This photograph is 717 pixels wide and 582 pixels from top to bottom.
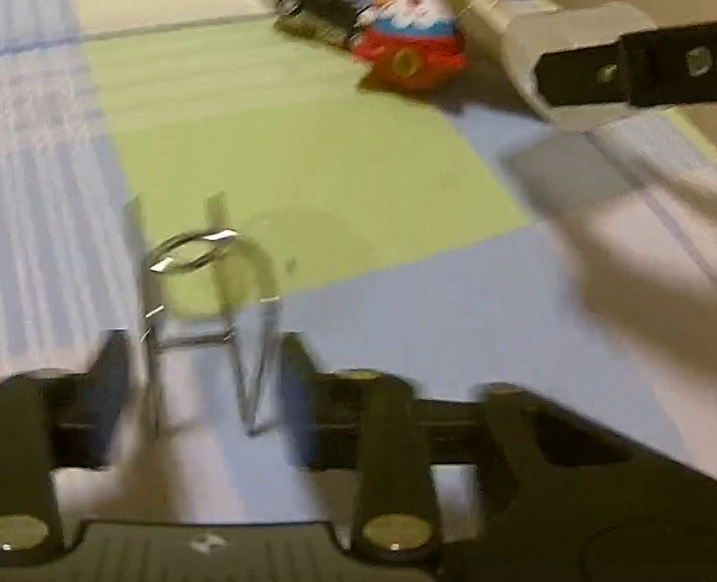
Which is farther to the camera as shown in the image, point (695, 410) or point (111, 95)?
point (111, 95)

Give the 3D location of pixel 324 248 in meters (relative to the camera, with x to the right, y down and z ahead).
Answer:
(-0.012, -0.015, 0.232)

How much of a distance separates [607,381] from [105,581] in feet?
0.66

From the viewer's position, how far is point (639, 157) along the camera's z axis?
31.4 cm

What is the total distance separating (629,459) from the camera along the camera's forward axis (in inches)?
3.17

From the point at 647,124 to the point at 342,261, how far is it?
0.706 ft

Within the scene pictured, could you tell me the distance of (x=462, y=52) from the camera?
0.28m

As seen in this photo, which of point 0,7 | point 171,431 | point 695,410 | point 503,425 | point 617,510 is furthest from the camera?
point 0,7

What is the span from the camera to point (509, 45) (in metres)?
0.23

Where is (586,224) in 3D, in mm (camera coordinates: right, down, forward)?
(100, -25, 272)

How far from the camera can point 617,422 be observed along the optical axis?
212 millimetres

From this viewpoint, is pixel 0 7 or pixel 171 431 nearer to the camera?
pixel 171 431

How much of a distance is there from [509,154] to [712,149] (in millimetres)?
149

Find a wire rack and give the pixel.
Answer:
[211,324]

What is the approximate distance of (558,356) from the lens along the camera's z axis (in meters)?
0.22

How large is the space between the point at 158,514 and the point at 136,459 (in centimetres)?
1.8

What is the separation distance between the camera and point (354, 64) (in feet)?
1.02

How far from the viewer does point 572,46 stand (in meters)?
0.21
